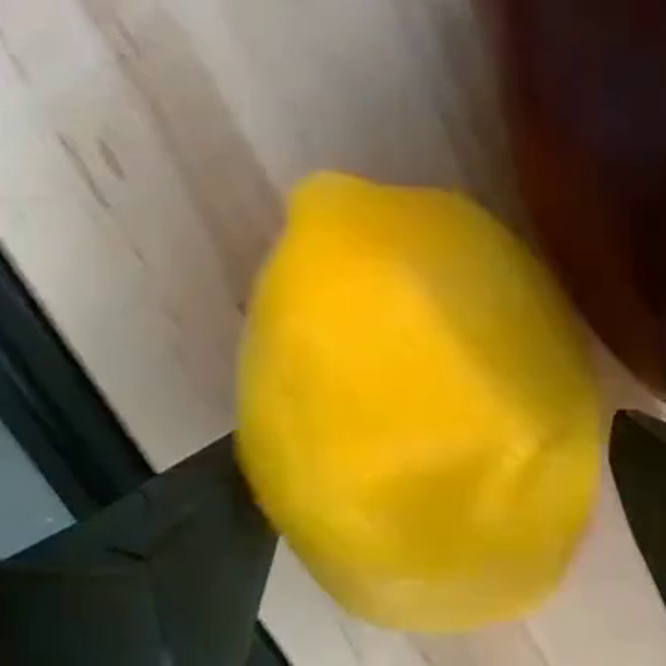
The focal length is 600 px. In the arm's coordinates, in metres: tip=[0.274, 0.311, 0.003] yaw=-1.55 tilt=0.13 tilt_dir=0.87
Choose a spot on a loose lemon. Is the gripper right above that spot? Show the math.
Loose lemon: at (422, 400)
Going straight down, the gripper lands at: (464, 437)
Offset right in the image ≈ -0.006 m
Offset up in the image ≈ 0.018 m
Image right, in the arm's axes = (cos(yaw), sin(yaw)) = (cos(-1.55), sin(-1.55)) = (0.021, -1.000)
Image up, in the arm's axes = (-sin(yaw), cos(yaw)) = (1.000, 0.021)
Move = offset right * image right + offset up * image up = -0.006 * (0.021, -1.000) + 0.018 * (1.000, 0.021) = (0.018, 0.006) m
New position = tip + move = (0.274, 0.311) + (0.018, 0.006) = (0.292, 0.317) m
Length of the move = sqrt(0.018^2 + 0.006^2) = 0.019 m
Lined up (within 0.02 m)? 0.019 < 0.02, so yes
